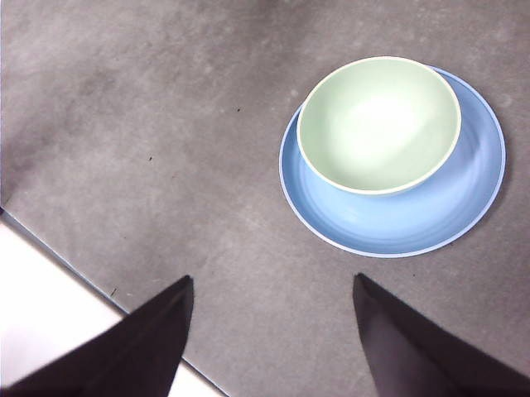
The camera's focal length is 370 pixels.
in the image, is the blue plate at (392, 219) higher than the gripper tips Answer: yes
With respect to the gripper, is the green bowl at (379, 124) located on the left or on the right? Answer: right
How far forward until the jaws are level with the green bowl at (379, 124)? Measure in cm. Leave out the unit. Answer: 28.5
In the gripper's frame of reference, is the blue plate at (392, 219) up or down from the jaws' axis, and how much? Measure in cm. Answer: 7.3 down
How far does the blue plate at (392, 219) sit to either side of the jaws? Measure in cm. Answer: 11.3 right
